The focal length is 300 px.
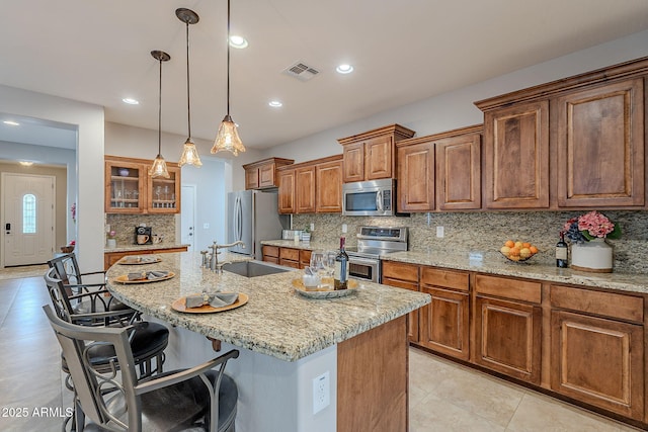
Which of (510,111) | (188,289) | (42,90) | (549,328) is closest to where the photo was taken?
(188,289)

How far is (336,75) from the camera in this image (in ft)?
9.87

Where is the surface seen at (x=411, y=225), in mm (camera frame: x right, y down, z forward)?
(1075, 112, 3717)

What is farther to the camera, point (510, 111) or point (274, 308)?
point (510, 111)

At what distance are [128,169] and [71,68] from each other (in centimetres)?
182

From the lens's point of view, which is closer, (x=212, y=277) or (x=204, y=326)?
(x=204, y=326)

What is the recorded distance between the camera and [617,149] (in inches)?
83.3

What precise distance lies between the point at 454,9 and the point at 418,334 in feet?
9.00

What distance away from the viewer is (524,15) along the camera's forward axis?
210 cm

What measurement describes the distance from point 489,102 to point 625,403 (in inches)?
93.7

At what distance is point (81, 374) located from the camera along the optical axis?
101cm

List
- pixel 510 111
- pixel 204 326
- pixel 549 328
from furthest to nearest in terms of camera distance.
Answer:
pixel 510 111 > pixel 549 328 > pixel 204 326

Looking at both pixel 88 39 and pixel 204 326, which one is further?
pixel 88 39

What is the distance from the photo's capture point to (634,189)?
2049 mm

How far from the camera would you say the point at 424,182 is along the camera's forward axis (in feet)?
10.9

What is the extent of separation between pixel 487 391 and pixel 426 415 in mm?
631

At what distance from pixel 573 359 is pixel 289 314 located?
2132 mm

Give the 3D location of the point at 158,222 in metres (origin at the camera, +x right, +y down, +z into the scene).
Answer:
(-2.74, 0.10, 5.02)

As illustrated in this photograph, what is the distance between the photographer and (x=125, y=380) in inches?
36.2

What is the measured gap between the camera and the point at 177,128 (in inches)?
187

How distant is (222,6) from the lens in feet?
6.67

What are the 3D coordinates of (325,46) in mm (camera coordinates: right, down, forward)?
(13, -1406, 2504)

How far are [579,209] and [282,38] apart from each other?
2658 millimetres
